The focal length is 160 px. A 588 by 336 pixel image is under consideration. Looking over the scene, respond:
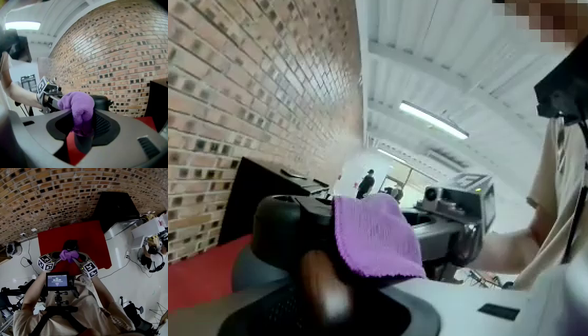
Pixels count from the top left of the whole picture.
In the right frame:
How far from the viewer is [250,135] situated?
615 mm

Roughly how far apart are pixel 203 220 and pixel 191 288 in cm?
46.7

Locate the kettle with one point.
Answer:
[278, 229]

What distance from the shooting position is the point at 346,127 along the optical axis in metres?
2.528

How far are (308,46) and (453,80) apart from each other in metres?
1.985

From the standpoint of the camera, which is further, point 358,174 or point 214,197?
point 358,174

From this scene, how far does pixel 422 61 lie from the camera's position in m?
2.057

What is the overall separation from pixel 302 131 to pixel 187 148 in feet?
2.913

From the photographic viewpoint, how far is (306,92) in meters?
0.975

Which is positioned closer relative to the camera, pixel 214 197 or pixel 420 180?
pixel 214 197

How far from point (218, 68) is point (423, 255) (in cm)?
73.2

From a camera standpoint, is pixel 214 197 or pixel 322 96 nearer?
pixel 214 197

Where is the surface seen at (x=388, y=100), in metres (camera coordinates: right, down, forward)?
(0.289, -1.470, 3.500)

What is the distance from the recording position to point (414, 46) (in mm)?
1912

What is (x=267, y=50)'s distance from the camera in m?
0.505

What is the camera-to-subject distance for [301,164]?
4.587 ft

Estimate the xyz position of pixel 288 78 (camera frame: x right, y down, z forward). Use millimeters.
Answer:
(-456, -519, 733)

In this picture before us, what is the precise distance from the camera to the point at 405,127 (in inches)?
171.66
